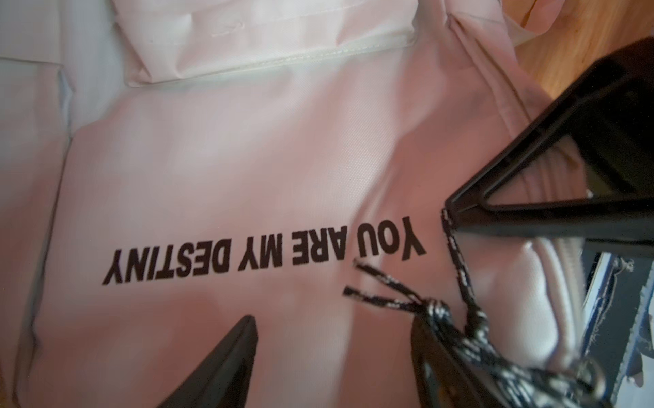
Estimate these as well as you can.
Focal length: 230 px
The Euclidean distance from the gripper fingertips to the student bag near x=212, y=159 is 11.2 cm.
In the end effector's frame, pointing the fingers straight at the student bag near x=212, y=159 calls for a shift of 7.1 cm to the left and 4.4 cm up.
